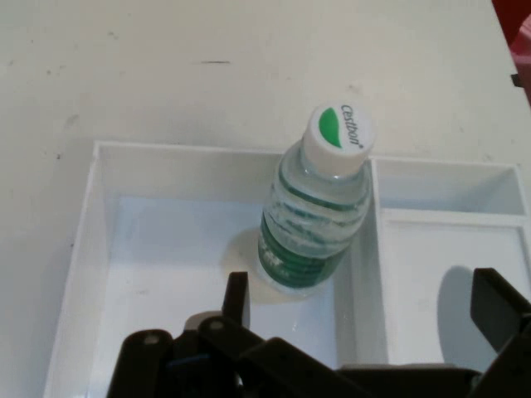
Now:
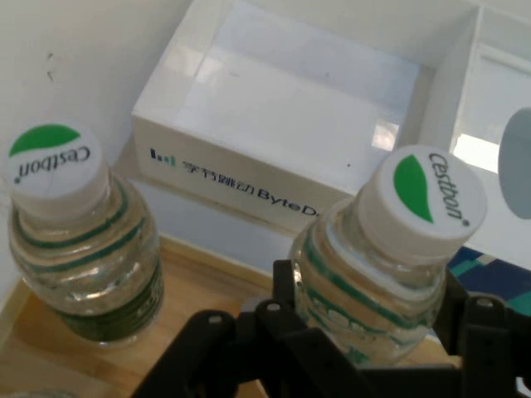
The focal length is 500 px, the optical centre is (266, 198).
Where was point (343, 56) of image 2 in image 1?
[251, 215]
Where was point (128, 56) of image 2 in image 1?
[15, 305]
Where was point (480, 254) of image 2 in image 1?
out of view
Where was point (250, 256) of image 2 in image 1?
out of view
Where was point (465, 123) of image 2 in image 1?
[398, 302]
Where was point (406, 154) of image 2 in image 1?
moved
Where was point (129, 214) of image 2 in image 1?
out of view
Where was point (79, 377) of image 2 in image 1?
out of view
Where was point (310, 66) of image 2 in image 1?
[220, 240]
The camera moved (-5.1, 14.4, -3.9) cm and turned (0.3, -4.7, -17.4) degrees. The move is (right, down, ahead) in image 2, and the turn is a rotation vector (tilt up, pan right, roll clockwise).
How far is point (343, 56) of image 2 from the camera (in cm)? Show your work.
Same point in image 1: (251, 215)
Lens distortion: small
With the camera's turn undone = (251, 215) rotated by (-0.3, 4.7, 17.4) degrees = (287, 219)
Disparity in y = 219 - 56 = 163 px
Pixels from centre = 219 - 198 = 21 px
Depth = (focal length × move down - pixels from centre × move ahead) / disparity = (500 × 14.4 - 21 × (-3.9)) / 163 = (7200 - (-81.9)) / 163 = 7281.9 / 163 = 44.7 cm
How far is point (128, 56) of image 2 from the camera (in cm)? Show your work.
Same point in image 1: (15, 305)
Lens distortion: small
With the camera's turn undone = (15, 305) rotated by (-0.3, 4.7, 17.4) degrees = (44, 233)
Disparity in y = 233 - 56 = 177 px
Pixels from centre = 233 - 198 = 35 px
Depth = (focal length × move down - pixels from centre × move ahead) / disparity = (500 × 14.4 - 35 × (-3.9)) / 177 = (7200 - (-136.5)) / 177 = 7336.5 / 177 = 41.4 cm
